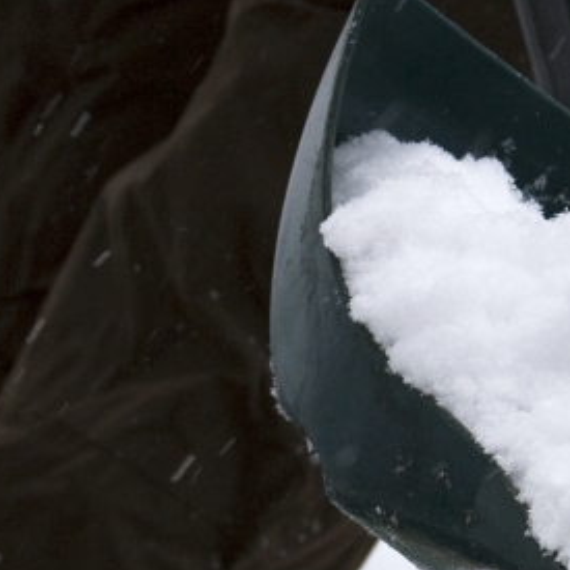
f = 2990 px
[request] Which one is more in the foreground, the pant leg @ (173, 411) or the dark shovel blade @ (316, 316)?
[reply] the dark shovel blade
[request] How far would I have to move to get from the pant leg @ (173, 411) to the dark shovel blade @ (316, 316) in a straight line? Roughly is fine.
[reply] around 9 inches
